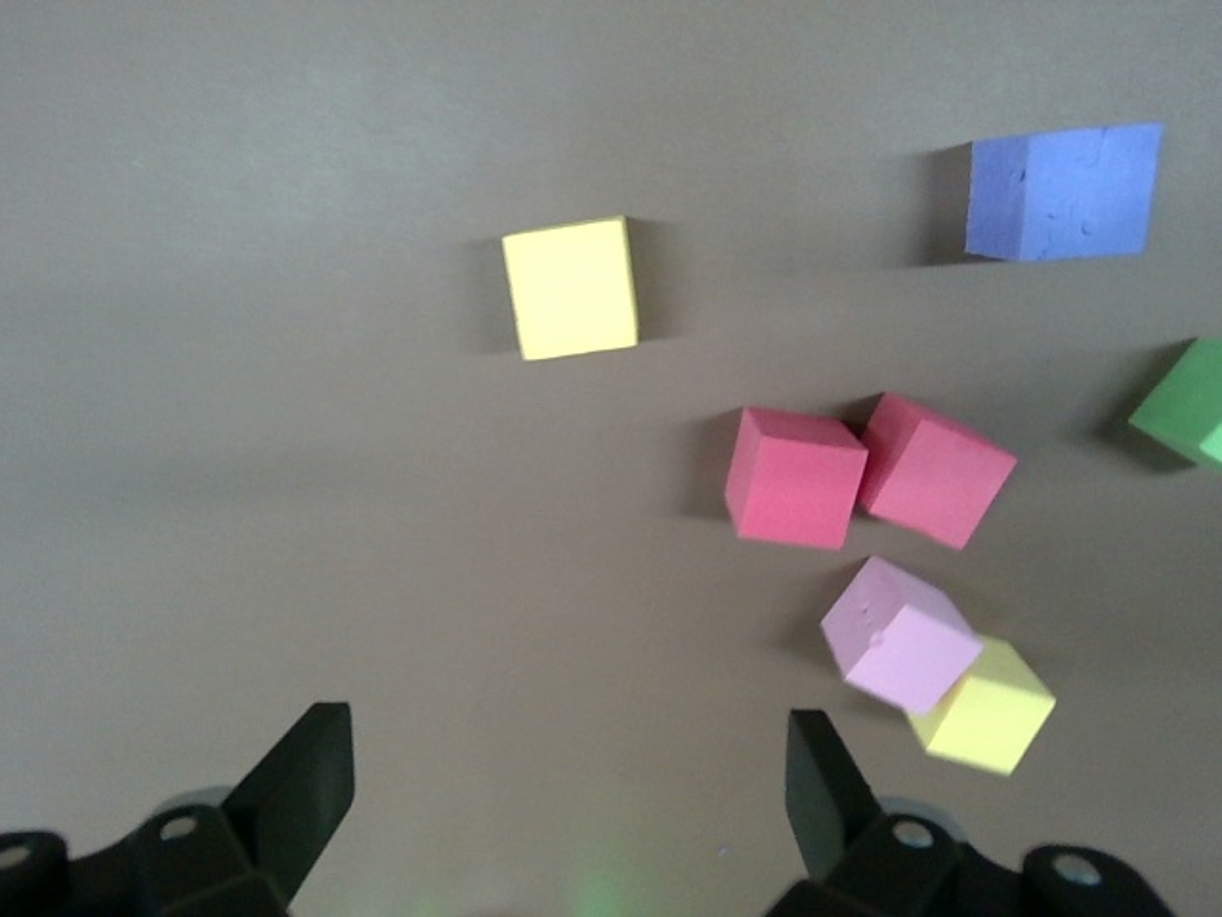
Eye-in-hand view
Jaw opening for the yellow block at x=569, y=272?
A) 6.0 centimetres
B) 13.0 centimetres
Answer: A
Estimate how far the yellow block at x=569, y=272 lies from the pale pink block at x=902, y=640 in the physical scene.
A) 14.4 centimetres
B) 28.6 centimetres
Answer: B
